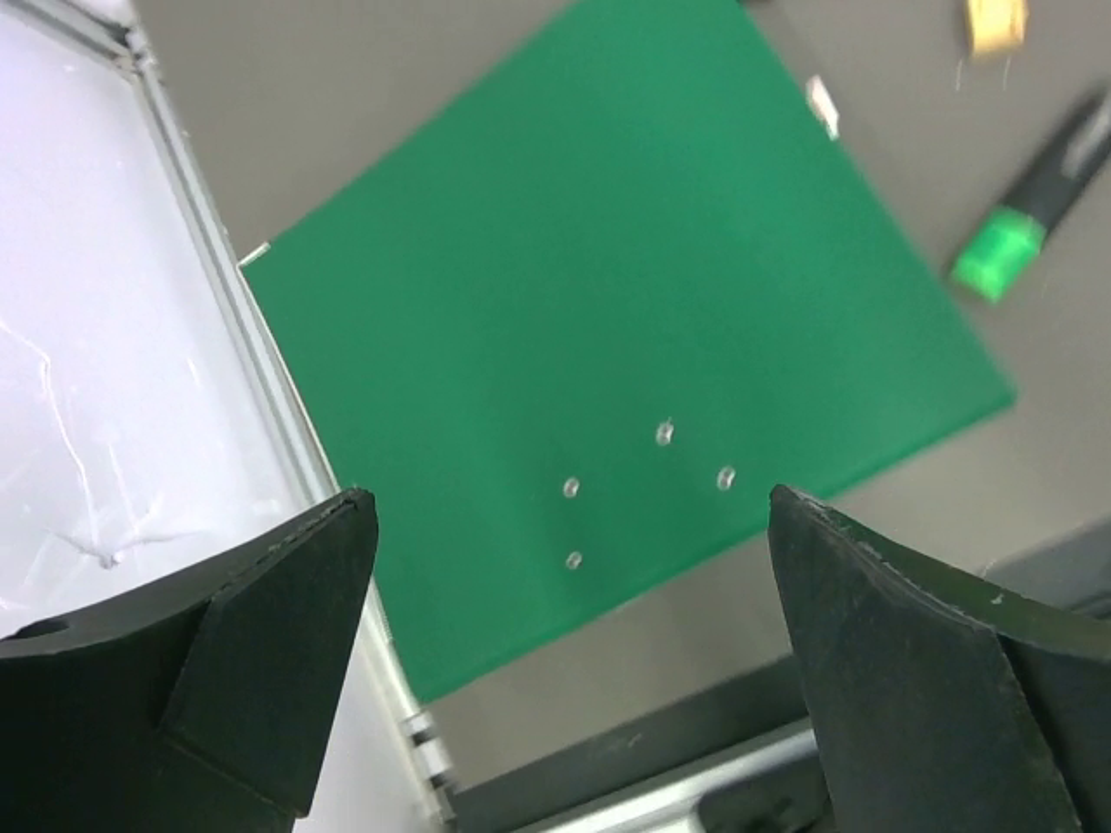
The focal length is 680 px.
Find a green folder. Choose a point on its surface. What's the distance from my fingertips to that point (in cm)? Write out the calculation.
Where the fingertips would meet: pixel (568, 505), depth ≈ 14.9 cm
Green folder: pixel (618, 302), depth ≈ 33.0 cm
Forward = object depth - fingertip depth = 33.0 - 14.9 = 18.1 cm
Right of the fingertips ≈ 2.5 cm
Down from the fingertips ≈ -7.5 cm
Straight-line distance = sqrt(forward^2 + right^2 + down^2) = sqrt(18.1^2 + 2.5^2 + (-7.5)^2) = 19.8 cm
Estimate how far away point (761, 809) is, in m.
0.358
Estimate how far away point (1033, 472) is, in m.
0.326
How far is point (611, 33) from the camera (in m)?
0.342
